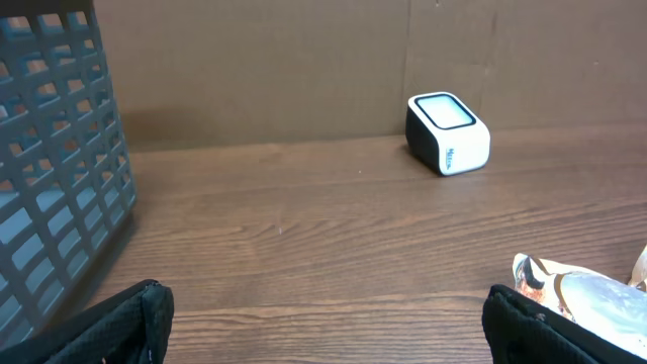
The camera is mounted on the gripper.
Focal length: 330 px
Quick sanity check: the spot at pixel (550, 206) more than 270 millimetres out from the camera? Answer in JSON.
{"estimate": true}
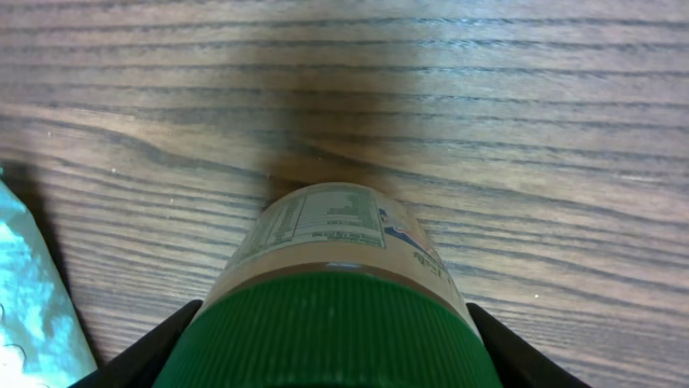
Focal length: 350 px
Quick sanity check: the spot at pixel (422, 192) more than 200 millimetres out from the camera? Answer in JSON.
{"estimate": false}
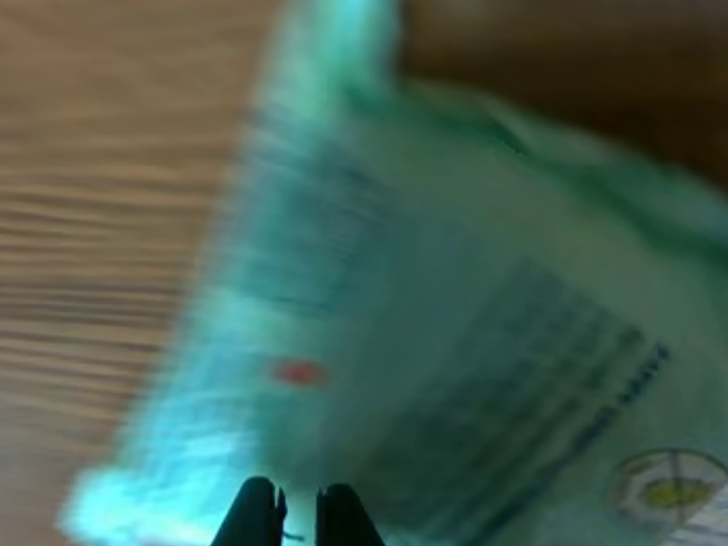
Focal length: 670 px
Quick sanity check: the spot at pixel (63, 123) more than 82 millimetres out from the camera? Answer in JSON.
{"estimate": true}
